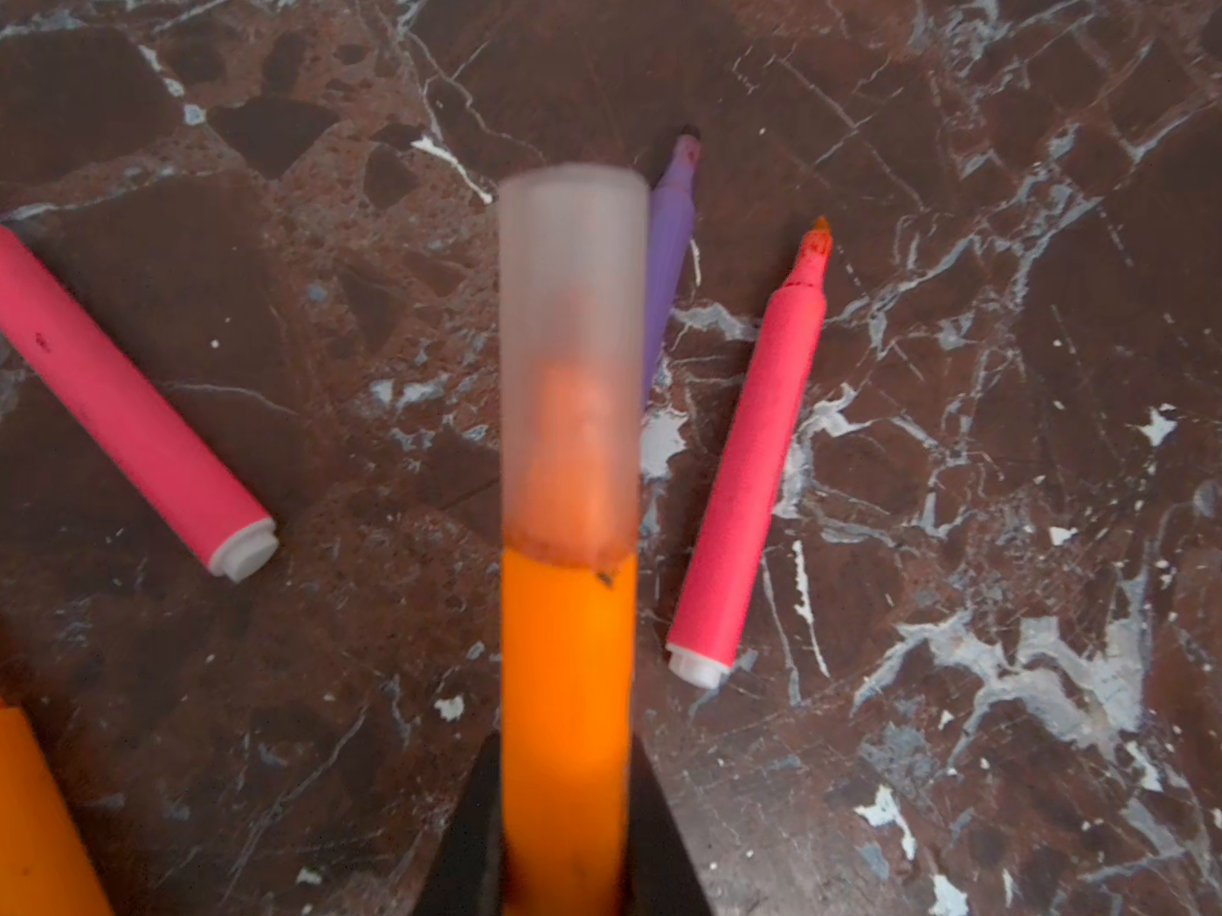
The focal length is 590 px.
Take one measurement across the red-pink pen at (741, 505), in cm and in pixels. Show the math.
True span ~ 12.2 cm
Edge pixels: (691, 682), (823, 219)
Apparent span = sqrt((823 - 691)**2 + (682 - 219)**2) = 481 px
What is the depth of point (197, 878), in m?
0.123
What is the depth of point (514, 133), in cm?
17.0
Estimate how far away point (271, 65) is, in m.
0.164
